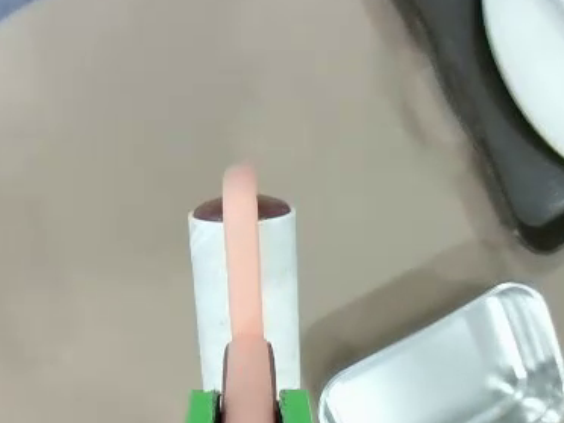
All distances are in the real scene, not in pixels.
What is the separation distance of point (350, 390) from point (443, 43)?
28.7 centimetres

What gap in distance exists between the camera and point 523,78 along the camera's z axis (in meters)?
0.409

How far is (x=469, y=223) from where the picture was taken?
0.426 m

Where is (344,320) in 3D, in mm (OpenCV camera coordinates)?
(48, 82, 410)

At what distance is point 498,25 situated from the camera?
1.333ft

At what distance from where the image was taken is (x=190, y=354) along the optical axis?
39.5 centimetres

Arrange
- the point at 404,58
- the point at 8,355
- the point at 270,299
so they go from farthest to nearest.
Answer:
the point at 404,58, the point at 8,355, the point at 270,299

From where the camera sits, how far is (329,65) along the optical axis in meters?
0.415

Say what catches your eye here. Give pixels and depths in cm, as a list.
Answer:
- roller (244, 285): 17.1 cm

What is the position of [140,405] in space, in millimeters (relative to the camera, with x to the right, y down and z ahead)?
(-107, 146, 388)

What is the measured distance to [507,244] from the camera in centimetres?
42.9

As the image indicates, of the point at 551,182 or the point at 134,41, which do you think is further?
the point at 551,182

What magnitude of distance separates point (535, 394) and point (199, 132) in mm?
342

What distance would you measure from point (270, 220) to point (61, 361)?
27.0 cm

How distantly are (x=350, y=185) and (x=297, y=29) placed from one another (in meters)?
0.128

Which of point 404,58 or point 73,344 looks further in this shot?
point 404,58

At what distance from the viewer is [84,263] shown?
38.7 centimetres

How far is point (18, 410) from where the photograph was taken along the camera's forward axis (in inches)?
14.79
